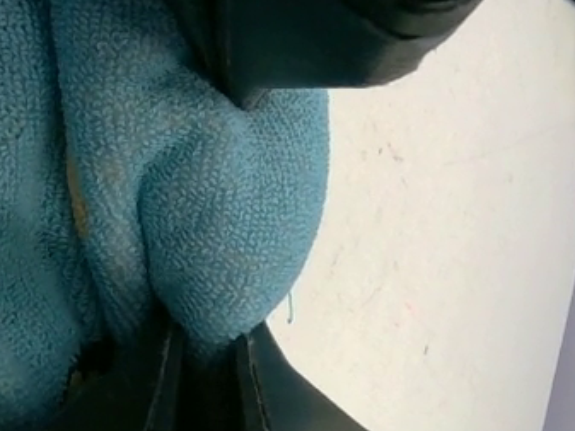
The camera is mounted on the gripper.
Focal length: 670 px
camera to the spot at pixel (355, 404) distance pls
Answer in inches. approx. 10.7 in
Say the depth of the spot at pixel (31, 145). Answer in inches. approx. 4.2 in
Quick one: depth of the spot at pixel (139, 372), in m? approx. 0.103 m
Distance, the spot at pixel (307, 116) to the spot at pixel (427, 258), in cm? approx. 21.2 cm
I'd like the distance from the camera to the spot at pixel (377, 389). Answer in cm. approx. 28.8 cm
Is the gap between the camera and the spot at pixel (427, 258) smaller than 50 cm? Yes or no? yes
